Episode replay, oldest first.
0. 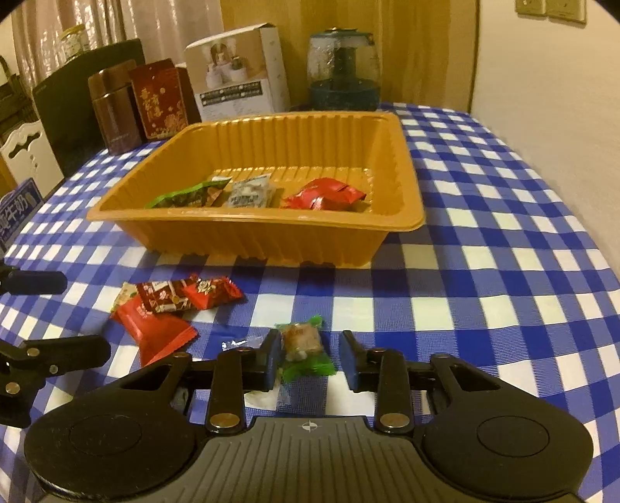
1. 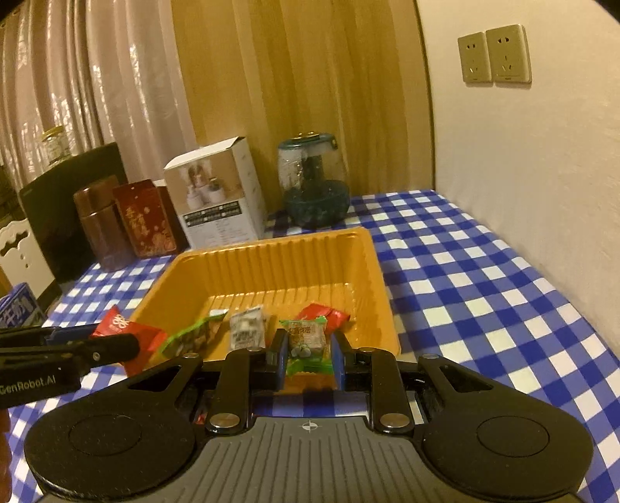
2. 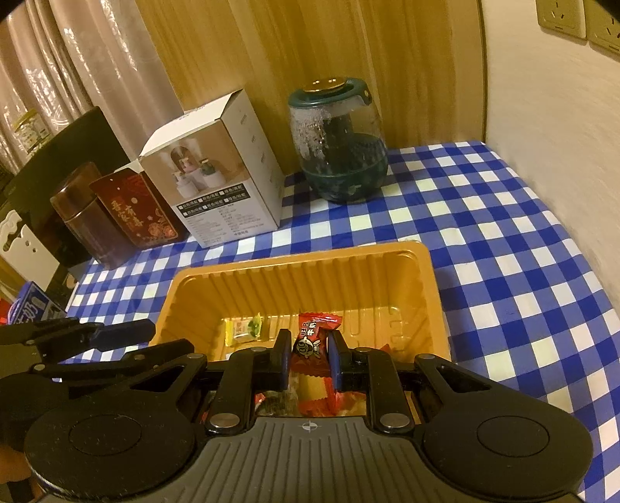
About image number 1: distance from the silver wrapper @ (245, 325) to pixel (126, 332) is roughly 14.5 cm
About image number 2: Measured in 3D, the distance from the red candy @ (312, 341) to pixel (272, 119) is 39.1 cm.
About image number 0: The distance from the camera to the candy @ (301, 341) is 16.1 cm.
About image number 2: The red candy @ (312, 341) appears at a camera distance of 13.5 cm.
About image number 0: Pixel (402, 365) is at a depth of 8.2 cm.
